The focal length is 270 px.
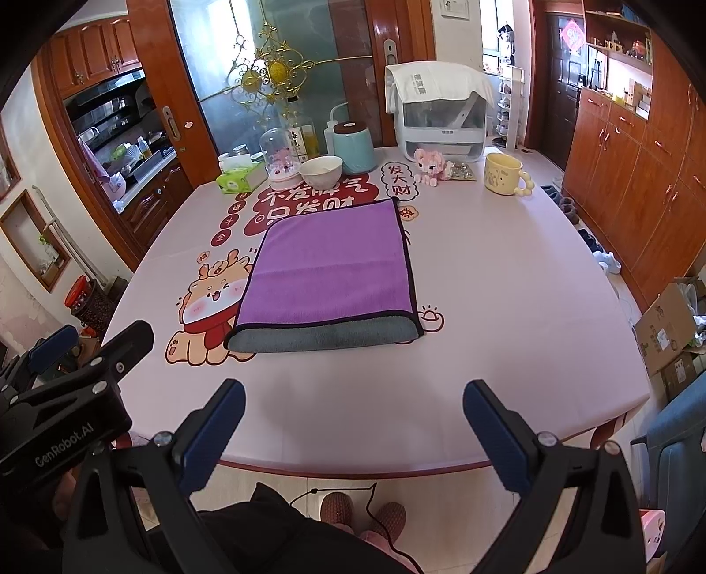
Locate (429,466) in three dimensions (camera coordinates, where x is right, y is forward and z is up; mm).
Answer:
(88, 263, -189)

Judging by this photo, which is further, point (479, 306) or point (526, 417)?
point (479, 306)

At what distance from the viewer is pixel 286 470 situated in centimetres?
28.6

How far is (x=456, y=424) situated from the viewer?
0.286m

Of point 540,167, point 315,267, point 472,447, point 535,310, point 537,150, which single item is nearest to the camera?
point 472,447

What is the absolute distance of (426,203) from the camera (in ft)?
1.811

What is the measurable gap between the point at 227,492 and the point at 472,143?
153.7 cm

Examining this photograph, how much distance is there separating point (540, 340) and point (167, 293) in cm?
72.2

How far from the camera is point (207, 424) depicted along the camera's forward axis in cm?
7.6

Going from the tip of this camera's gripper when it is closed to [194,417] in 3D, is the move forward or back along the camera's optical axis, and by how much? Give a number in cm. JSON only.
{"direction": "back", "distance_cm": 5.2}

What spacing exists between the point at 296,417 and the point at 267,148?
64.7 centimetres

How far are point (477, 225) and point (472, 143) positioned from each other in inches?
12.88

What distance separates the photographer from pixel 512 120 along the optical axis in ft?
6.915

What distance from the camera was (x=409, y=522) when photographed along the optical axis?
722mm

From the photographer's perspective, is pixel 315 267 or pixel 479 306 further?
pixel 315 267

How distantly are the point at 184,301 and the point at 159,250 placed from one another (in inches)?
12.06

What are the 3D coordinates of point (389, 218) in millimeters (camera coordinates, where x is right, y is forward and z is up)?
(72, 525, 173)

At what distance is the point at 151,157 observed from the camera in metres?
1.276

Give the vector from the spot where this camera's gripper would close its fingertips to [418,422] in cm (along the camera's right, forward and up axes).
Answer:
(7.7, 16.7, -10.6)

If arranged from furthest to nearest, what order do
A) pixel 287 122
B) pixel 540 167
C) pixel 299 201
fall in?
pixel 540 167 → pixel 287 122 → pixel 299 201

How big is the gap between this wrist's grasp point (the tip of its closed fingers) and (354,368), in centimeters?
22.8

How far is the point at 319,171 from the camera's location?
645mm

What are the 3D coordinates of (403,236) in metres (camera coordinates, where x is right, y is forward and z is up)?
(0.092, 0.488, 0.126)

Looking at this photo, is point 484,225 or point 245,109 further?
point 245,109

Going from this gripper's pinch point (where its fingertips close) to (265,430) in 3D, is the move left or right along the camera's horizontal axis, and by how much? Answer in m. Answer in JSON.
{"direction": "left", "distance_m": 0.117}

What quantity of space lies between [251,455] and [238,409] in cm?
25.9

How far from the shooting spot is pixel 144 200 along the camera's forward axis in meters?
1.238
